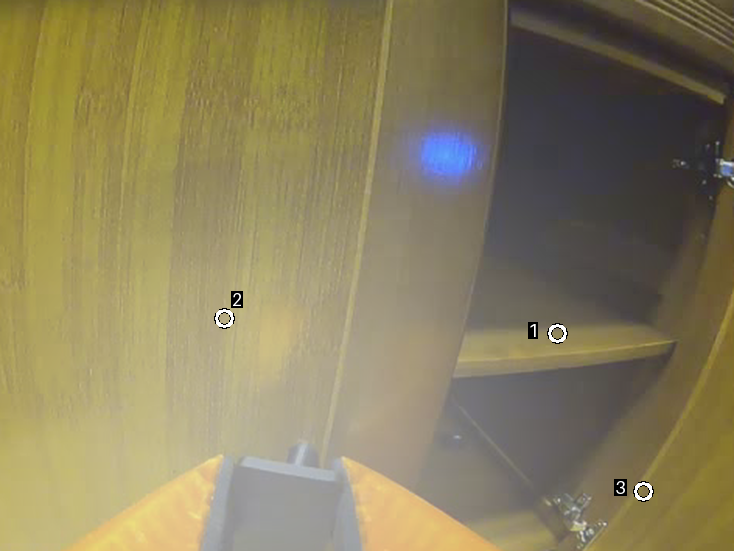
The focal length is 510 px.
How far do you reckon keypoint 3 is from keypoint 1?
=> Approximately 19.8 cm
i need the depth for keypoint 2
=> Approximately 14.0 cm
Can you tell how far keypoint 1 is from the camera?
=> Approximately 32.7 cm
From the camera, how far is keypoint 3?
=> Approximately 34.3 cm
